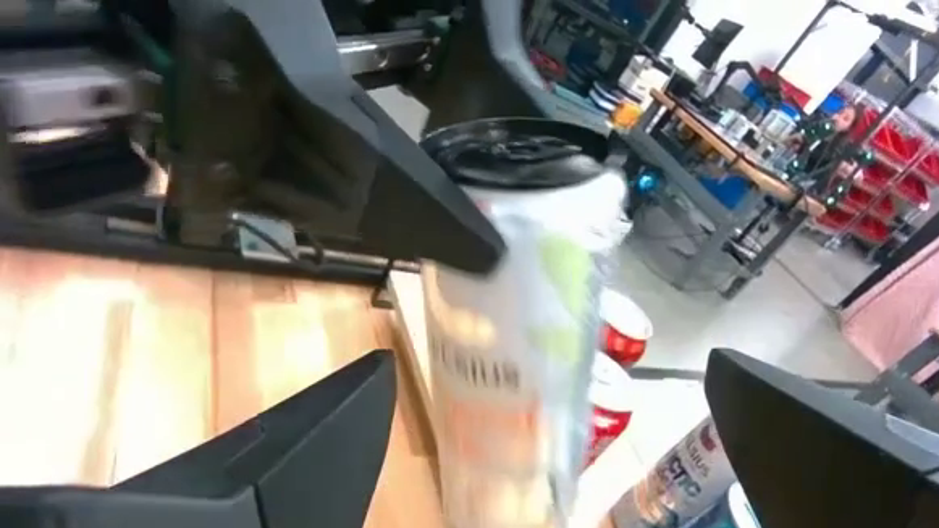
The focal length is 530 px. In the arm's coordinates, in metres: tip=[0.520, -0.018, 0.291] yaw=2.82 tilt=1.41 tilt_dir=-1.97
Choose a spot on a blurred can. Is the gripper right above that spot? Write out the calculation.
Blurred can: pixel (517, 356)
Where the gripper would land: below the image
Gap right in the image ~ 0.001 m
Gap up in the image ~ 0.034 m
Image right, in the arm's axes = (cos(yaw), sin(yaw)) = (cos(2.82), sin(2.82)) = (-0.949, 0.316)
Image up, in the arm's axes = (-sin(yaw), cos(yaw)) = (-0.316, -0.949)
Move = gap right * image right + gap up * image up = 0.001 * (-0.949, 0.316) + 0.034 * (-0.316, -0.949) = (-0.012, -0.032) m
Goal = tip + move = (0.520, -0.018) + (-0.012, -0.032) = (0.508, -0.050) m
Length of the move = sqrt((-0.012)**2 + (-0.032)**2) = 0.034 m
Lined up (within 0.02 m)? 0.034 >= 0.02, so no
